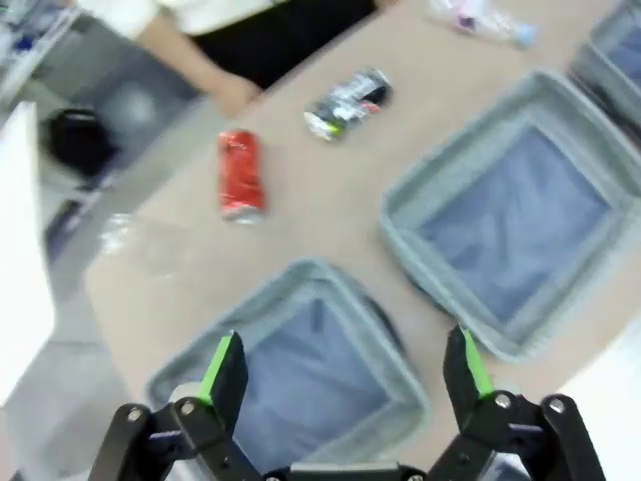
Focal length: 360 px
Question: Sweeping across the image from its right edge, which of the dark can at <357, 99> or the bottle at <473, 17> would the gripper draw level with first?
Answer: the bottle

Question: Zoomed in at the top of this image and scrolling down, which of the bottle at <473, 17> or the dark can at <357, 99> comes into view first?
Answer: the bottle

Question: Rotate this image 180 degrees: would the dark can at <357, 99> then appear lower than the crushed red can at <241, 194>?
Answer: yes

Question: Suppose a haze effect is added that grows stronger toward the bottom of the picture; which of the bottle at <473, 17> or the crushed red can at <241, 194> looks hazier?
Answer: the crushed red can

Question: Imagine looking back at the camera from the far side of the scene. Would the bottle at <473, 17> be on your right or left compared to the crushed red can at <241, 194>?
Answer: left

Question: In image pixel coordinates, with x growing rightward, does the dark can at <357, 99> have a smaller x value than the crushed red can at <241, 194>?
Answer: no

